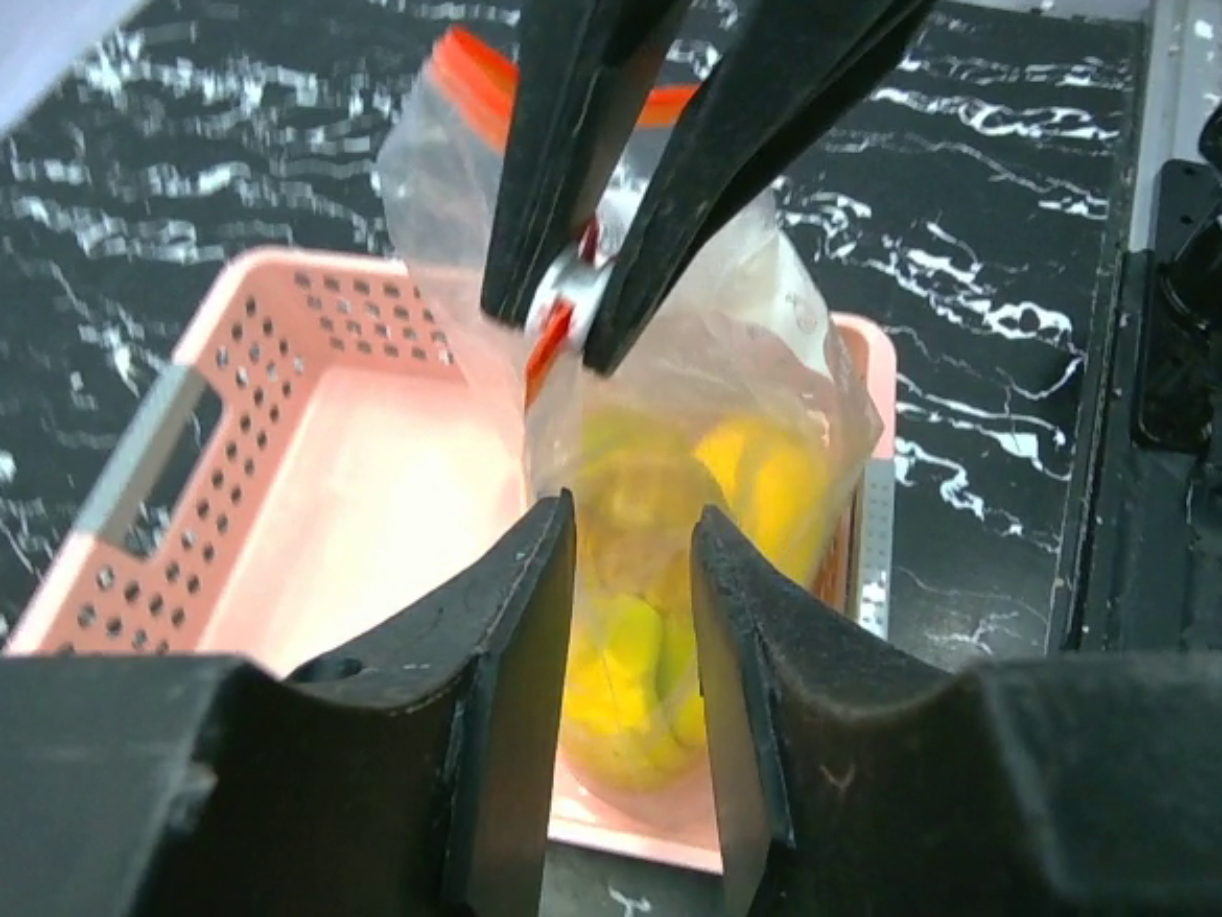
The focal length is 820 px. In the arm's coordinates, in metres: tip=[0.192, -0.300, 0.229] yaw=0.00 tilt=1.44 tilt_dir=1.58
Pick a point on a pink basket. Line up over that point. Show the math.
Pink basket: at (354, 479)
Spot straight below the gripper: (652, 752)
Offset right in the image ≈ -0.146 m
Offset up in the image ≈ 0.125 m
Image right, in the arm's axes = (cos(yaw), sin(yaw)) = (cos(0.00), sin(0.00)) = (1.000, 0.000)
Image up, in the arm's axes = (-sin(yaw), cos(yaw)) = (0.000, 1.000)
Move = offset right × image right + offset up × image up = -0.146 × (1.000, 0.000) + 0.125 × (0.000, 1.000) = (-0.146, 0.125) m
Goal = tip + move = (0.192, -0.300) + (-0.146, 0.125) = (0.046, -0.175) m
Distance to move = √((-0.146)² + 0.125²) = 0.192 m
Lined up already (within 0.02 m)? 0.192 ≥ 0.02, so no
